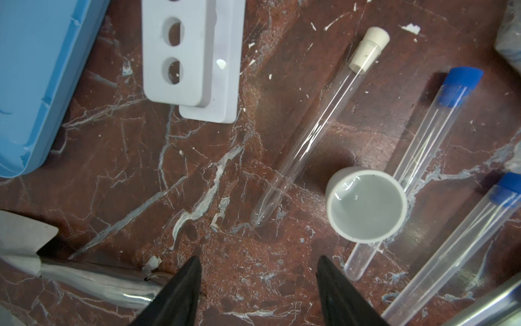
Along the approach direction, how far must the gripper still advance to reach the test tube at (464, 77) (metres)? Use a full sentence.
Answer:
Along where the gripper points, the separation between its tips and the test tube at (464, 77) is 0.058 m.
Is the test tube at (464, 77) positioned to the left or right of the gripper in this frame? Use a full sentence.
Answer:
With respect to the fingers, the test tube at (464, 77) is located on the right.
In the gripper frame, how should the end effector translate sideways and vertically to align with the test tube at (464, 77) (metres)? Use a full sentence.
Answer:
The in-plane displacement from the gripper axis to the test tube at (464, 77) amounts to 0.126 m to the right and 0.081 m up.
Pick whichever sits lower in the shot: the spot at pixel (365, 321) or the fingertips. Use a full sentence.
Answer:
In the shot, the spot at pixel (365, 321) appears lower than the fingertips.
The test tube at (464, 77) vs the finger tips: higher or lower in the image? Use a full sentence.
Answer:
The test tube at (464, 77) is higher in the image.
